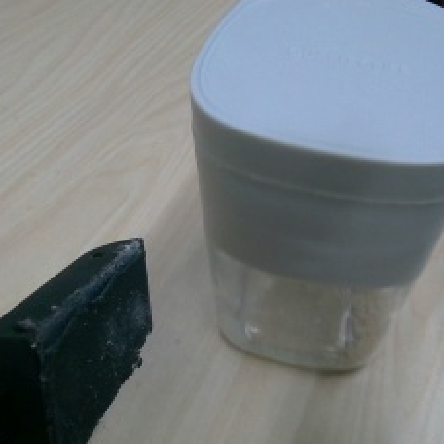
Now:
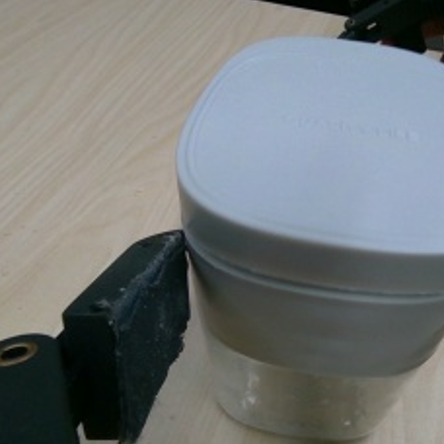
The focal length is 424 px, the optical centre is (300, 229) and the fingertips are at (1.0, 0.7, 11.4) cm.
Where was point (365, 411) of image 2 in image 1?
[355, 336]
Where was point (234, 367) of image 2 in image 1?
[234, 280]
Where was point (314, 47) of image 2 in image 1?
out of view
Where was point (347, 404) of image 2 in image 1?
[338, 324]
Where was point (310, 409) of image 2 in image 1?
[304, 330]
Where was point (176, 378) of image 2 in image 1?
[182, 307]
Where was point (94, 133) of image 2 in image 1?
[118, 88]
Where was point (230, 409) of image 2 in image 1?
[231, 335]
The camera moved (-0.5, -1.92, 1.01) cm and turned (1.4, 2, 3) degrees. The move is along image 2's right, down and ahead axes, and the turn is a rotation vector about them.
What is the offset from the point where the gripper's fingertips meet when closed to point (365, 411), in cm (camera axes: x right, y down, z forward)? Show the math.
Same point in image 1: (355, 336)
Lens distortion: small
Corrected for the turn = (355, 336) rotated by (-1.4, -2, -3) degrees = (346, 344)
Disparity in y = 344 - 411 = -67 px
Pixels from centre = 344 - 229 = 115 px
Depth = (focal length * move down - pixels from centre * move ahead) / disparity = (424 * (-1.92) - 115 * 1.01) / (-67) = (-814.08 - 116.15) / (-67) = -930.23 / (-67) = 13.9 cm
Right of the camera = (x - centre x) * depth / focal length = (365 - 300) * 13.9 / 424 = 2.1 cm
Down from the camera = (y - centre y) * depth / focal length = (411 - 229) * 13.9 / 424 = 6.0 cm
From the fingertips = (right, down, depth) - fingertips = (2.1, 6.0, 13.9) - (1.0, 0.7, 11.4) = (1.1, 5.3, 2.5) cm
Would the fingertips close on that exact spot? no
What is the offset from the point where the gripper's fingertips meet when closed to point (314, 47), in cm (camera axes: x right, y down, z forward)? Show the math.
Same point in image 1: out of view, so can't triangulate
Depth by eye ~ 11.3 cm
Right of the camera = (x - centre x) * depth / focal length = (314 - 300) * 11.3 / 424 = 0.4 cm
Down from the camera = (y - centre y) * depth / focal length = (47 - 229) * 11.3 / 424 = -4.9 cm
From the fingertips = (right, down, depth) - fingertips = (0.4, -4.9, 11.3) - (1.0, 0.7, 11.4) = (-0.6, -5.6, -0.1) cm
Would the fingertips close on that exact spot? no
